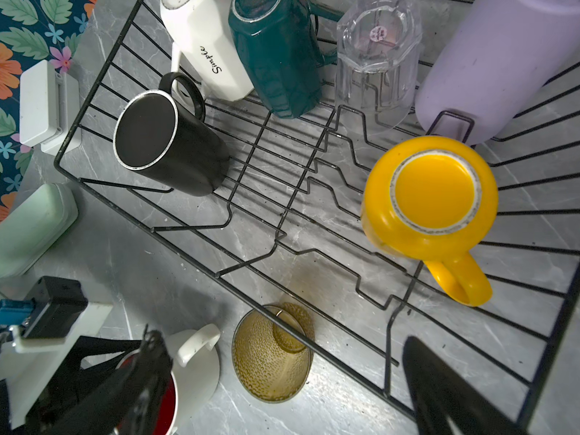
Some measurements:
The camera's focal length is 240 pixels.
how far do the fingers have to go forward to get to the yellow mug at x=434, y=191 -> 8cm
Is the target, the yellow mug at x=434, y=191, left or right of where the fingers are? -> Right
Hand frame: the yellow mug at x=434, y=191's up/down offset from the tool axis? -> Up by 3cm
